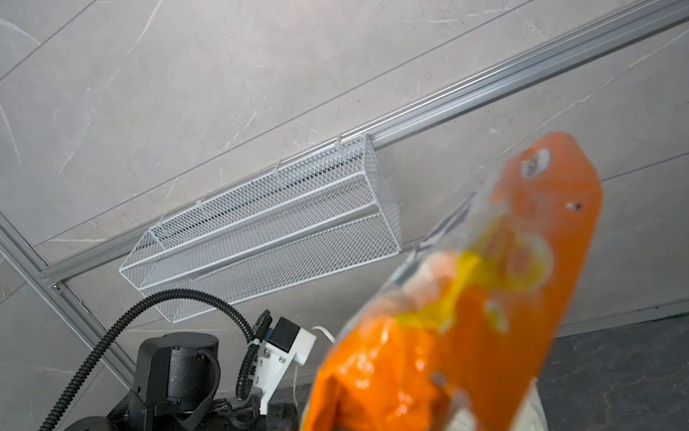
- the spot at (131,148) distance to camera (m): 0.622
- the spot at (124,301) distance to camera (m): 0.807
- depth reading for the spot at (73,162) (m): 0.648
